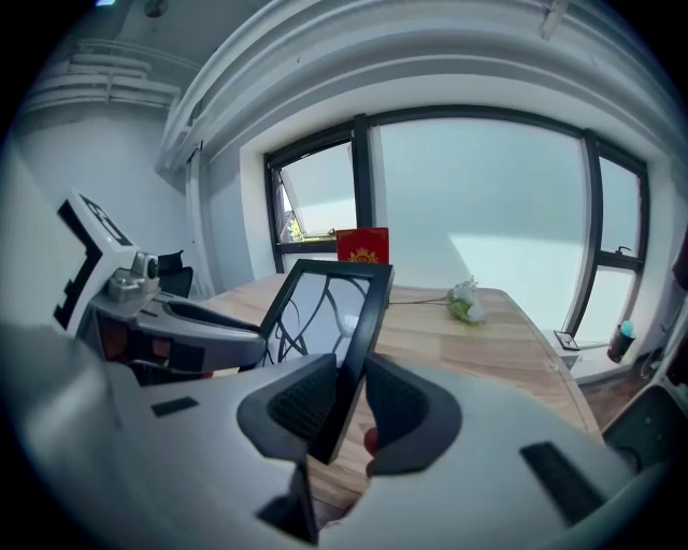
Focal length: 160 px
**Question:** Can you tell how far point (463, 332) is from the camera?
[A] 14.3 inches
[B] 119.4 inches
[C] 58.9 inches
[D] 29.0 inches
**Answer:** [A] 14.3 inches

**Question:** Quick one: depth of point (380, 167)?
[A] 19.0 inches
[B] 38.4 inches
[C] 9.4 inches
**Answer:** [B] 38.4 inches

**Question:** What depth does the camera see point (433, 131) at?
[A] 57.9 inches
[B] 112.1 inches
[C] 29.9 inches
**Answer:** [C] 29.9 inches

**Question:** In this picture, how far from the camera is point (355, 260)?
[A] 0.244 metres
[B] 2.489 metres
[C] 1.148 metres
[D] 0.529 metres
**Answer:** [D] 0.529 metres

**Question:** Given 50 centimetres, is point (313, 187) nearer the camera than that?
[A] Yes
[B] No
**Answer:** [B] No

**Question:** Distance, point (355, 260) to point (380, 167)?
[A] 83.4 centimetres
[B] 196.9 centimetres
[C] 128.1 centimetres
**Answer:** [A] 83.4 centimetres

